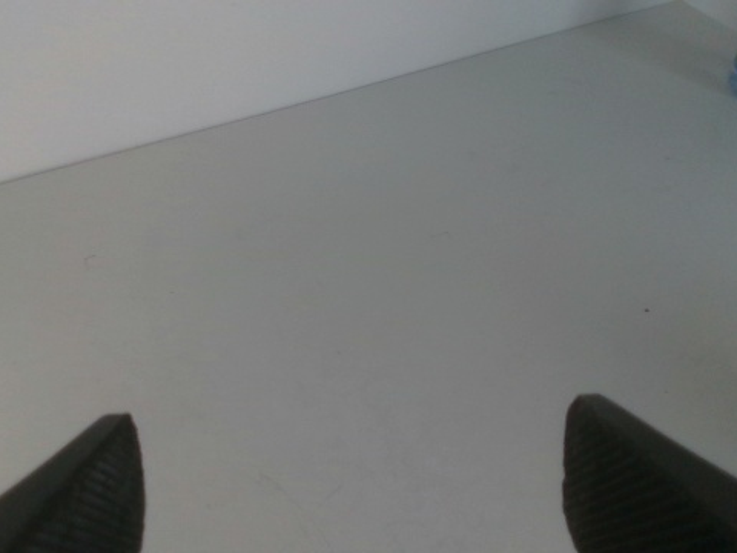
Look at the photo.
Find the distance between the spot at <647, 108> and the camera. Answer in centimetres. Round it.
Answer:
66 centimetres
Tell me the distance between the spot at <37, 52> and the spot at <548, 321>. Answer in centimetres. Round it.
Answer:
42 centimetres
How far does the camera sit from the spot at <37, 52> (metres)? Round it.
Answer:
0.51 metres
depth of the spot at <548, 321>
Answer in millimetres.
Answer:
488 millimetres
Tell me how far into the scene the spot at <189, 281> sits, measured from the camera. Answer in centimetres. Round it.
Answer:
51 centimetres
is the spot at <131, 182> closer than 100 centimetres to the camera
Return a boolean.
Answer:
True
